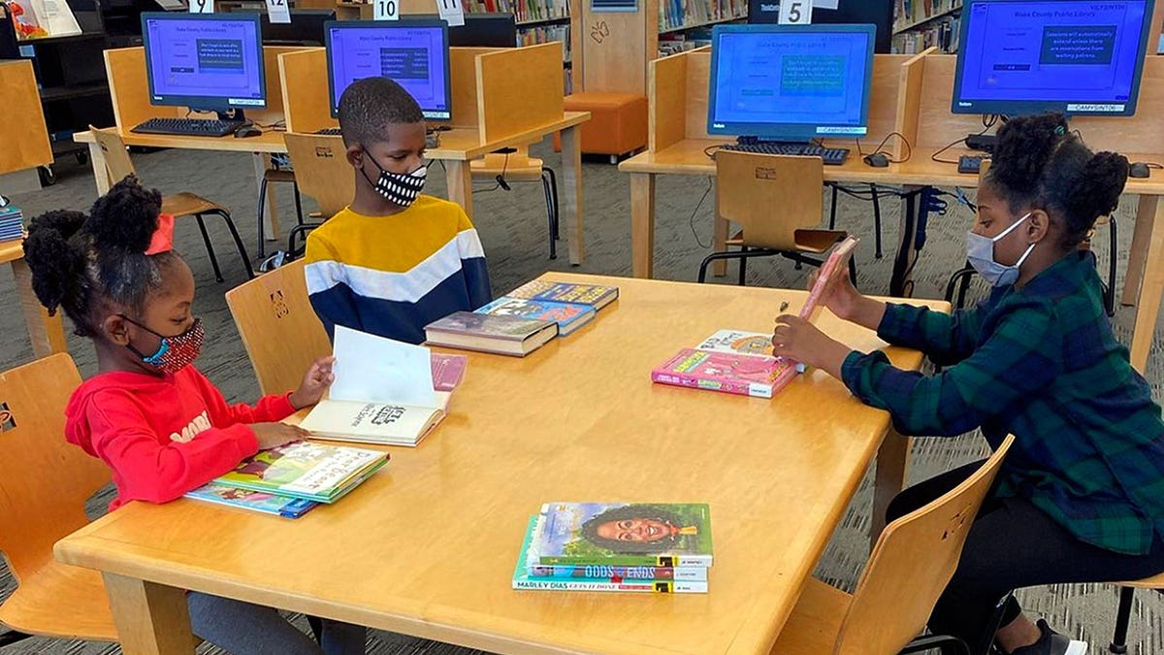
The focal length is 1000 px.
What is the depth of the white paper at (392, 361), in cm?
144.7
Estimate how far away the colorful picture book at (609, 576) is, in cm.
99.6
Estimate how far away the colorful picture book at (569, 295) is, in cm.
195.8
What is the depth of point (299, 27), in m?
5.043
